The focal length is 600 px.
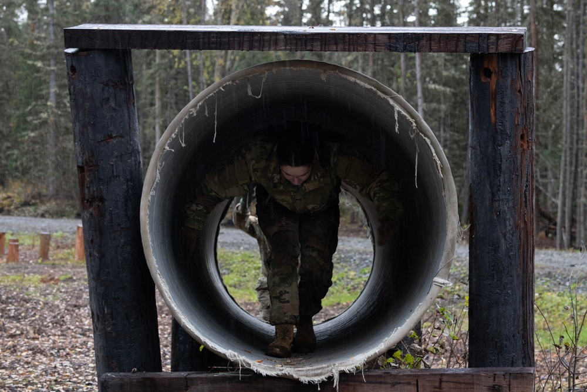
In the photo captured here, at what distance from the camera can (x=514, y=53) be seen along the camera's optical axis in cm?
339

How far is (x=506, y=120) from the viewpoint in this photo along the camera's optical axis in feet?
11.3

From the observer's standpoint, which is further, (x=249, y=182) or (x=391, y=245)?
(x=391, y=245)

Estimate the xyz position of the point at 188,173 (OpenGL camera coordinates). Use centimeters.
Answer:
(-77, 16, -440)

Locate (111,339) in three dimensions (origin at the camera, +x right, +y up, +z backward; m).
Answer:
(-1.08, -0.85, -3.59)

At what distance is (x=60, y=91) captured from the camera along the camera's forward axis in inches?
1225

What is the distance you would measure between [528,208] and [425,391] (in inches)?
47.1

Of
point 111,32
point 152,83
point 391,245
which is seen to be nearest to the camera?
point 111,32

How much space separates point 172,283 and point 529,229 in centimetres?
209

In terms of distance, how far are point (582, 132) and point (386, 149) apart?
801 inches

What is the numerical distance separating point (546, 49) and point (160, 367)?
2529cm

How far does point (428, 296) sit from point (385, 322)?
0.79 metres

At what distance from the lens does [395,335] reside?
309 cm

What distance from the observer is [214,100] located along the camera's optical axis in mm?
3580

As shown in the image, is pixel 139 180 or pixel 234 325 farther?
pixel 234 325

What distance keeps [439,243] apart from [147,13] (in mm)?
29992

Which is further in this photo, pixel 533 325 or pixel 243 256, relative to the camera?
pixel 243 256

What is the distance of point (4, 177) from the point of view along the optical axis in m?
32.6

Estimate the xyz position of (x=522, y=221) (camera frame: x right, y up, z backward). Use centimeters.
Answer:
(133, -15, -350)

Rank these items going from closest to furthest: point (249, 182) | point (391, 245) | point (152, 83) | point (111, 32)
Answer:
1. point (111, 32)
2. point (249, 182)
3. point (391, 245)
4. point (152, 83)

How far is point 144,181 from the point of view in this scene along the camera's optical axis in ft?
10.7

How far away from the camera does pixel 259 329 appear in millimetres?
5172

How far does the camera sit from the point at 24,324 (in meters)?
8.02
